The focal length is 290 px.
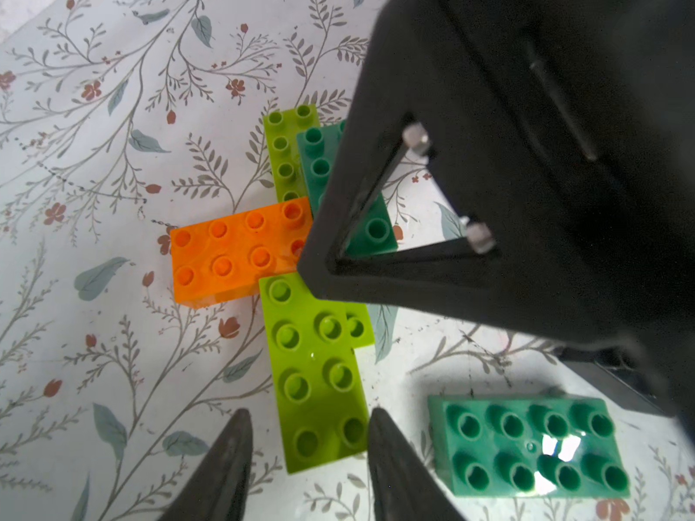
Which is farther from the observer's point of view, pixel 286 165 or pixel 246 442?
pixel 286 165

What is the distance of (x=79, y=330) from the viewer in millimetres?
145

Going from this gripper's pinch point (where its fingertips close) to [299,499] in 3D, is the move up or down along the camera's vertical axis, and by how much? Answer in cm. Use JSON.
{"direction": "down", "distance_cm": 5.0}

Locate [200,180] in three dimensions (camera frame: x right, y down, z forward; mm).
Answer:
(-91, -46, 170)

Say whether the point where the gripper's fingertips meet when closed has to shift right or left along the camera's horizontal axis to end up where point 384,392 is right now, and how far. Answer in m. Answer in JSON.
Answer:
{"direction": "right", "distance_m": 0.027}

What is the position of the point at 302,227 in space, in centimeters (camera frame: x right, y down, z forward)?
(-1.9, -1.3, 12.0)

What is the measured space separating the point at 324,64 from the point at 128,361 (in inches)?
8.16

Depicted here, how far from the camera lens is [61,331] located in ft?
0.474

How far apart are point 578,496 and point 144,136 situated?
11.09 inches

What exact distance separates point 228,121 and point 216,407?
16.0 cm

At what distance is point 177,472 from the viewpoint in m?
0.129

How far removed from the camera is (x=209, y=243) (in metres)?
0.113

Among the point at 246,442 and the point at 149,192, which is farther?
the point at 149,192

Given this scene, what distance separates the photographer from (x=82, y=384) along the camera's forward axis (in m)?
0.138

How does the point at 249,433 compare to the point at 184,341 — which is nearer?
the point at 249,433

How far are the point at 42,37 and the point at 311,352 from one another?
326mm

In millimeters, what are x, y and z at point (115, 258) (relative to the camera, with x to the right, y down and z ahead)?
(-136, -1, 156)

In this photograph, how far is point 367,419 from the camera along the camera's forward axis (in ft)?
0.304

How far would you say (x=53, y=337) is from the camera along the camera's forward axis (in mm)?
143

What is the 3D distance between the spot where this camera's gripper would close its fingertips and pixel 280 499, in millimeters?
63

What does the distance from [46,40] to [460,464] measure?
1.262 ft

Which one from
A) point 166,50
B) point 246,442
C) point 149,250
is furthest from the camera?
point 166,50

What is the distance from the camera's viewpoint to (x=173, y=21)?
0.210 metres

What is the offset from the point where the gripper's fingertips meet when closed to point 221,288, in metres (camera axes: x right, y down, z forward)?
(-0.039, -0.039, 0.015)

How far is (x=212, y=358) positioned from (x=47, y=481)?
0.095 m

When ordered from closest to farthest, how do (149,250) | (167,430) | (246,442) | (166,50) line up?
(246,442)
(167,430)
(149,250)
(166,50)

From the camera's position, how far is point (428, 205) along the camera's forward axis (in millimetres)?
165
